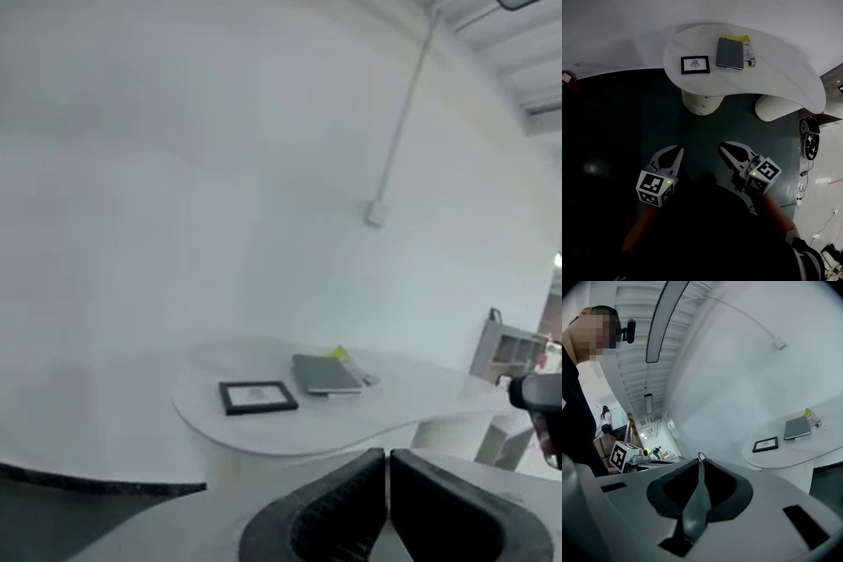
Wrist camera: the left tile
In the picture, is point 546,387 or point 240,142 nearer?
point 546,387

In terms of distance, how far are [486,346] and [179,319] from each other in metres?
1.70

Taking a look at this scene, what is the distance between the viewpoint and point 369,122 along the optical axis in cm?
95.4

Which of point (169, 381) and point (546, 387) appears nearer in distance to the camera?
point (546, 387)

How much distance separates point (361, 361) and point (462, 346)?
853 millimetres

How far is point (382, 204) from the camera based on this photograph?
98.4cm

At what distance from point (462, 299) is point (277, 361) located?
111.2 cm

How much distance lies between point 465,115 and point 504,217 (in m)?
0.68

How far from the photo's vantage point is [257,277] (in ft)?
3.13

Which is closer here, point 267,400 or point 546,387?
point 546,387

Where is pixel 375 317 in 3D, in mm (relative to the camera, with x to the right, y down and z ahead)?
(419, 160, 1072)

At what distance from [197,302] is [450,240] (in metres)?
1.19

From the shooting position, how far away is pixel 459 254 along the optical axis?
1129 mm

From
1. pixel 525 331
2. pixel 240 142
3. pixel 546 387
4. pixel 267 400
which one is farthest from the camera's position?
pixel 525 331

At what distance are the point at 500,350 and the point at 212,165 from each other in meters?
2.00

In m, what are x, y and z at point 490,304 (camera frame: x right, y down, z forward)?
(1.329, 0.105, 1.241)

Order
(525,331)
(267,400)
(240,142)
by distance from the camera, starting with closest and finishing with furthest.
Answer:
(267,400) → (240,142) → (525,331)

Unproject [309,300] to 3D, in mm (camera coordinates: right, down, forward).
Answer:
(108, 77, 1000)

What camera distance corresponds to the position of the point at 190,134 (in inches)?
33.82

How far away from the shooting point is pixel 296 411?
0.53 metres

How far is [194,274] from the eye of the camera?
91.3cm

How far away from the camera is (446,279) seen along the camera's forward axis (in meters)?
1.13

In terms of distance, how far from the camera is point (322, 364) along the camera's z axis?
76.2cm
